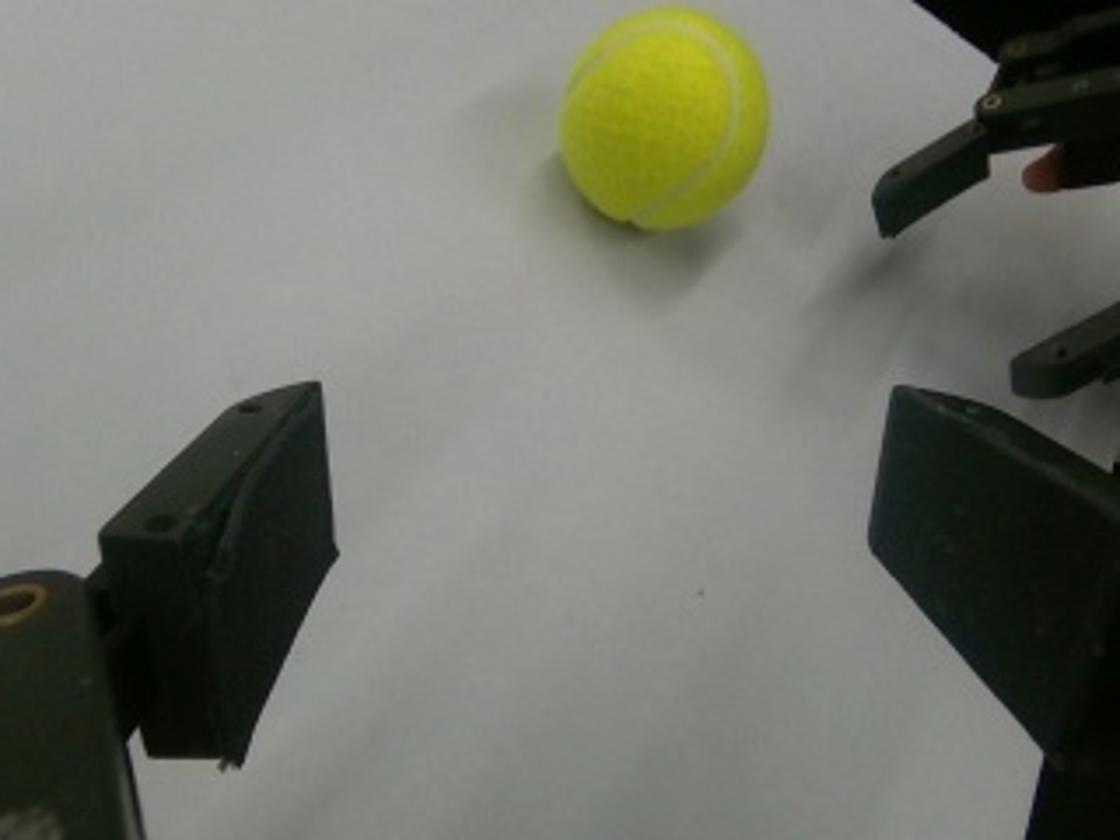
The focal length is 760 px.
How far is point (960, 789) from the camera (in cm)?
21.2
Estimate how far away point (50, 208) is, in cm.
20.7
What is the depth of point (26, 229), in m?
0.202
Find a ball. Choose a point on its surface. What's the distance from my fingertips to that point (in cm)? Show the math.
Where the fingertips would meet: at (593, 434), depth ≈ 11.2 cm
Ball: at (666, 117), depth ≈ 21.8 cm
Forward = object depth - fingertip depth = 21.8 - 11.2 = 10.6 cm
Right of the fingertips ≈ 3.1 cm
Down from the fingertips ≈ -8.9 cm
Distance = √(forward² + right² + down²) = √(10.6² + 3.1² + (-8.9)²) = 14.2 cm
